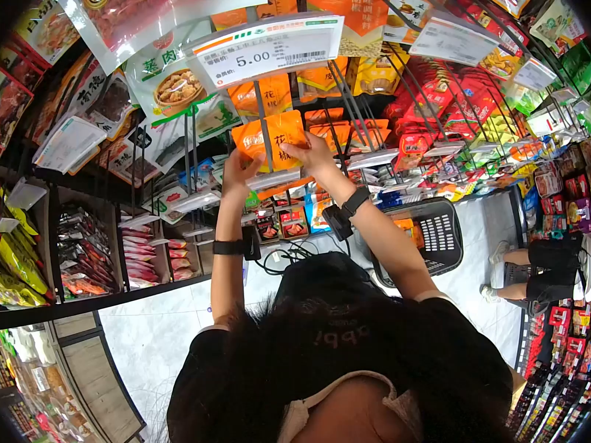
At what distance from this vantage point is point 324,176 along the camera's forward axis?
1.289 feet

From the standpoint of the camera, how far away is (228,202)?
37.8 centimetres

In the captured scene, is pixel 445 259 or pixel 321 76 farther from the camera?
pixel 445 259

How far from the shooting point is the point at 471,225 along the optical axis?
137.0cm

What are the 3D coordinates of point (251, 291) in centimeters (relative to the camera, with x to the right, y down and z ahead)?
(-28.3, 44.8, 140.2)

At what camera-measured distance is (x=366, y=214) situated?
377 millimetres

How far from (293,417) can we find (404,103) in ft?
2.270

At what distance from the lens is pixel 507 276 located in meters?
1.227

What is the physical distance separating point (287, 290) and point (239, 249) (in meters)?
0.198

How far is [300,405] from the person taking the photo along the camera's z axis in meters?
0.130

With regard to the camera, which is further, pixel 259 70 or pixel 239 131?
pixel 239 131

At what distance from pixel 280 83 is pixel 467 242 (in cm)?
169.9

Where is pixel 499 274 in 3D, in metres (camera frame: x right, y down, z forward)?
(1.718, 0.438, 1.290)

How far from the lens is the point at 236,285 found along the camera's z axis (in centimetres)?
38.7

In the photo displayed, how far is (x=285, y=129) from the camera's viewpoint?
0.401 m

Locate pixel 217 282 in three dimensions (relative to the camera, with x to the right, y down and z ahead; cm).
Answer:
(-13.9, 10.8, 37.9)

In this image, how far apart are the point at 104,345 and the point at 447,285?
2925mm

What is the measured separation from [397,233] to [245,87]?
0.410 meters

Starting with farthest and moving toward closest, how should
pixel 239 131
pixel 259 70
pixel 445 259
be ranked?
pixel 445 259, pixel 239 131, pixel 259 70

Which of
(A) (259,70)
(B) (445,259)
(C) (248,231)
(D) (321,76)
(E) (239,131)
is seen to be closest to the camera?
(A) (259,70)

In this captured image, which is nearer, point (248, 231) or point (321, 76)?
point (248, 231)

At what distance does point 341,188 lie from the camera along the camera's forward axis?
1.275 ft

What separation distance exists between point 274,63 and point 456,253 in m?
1.241
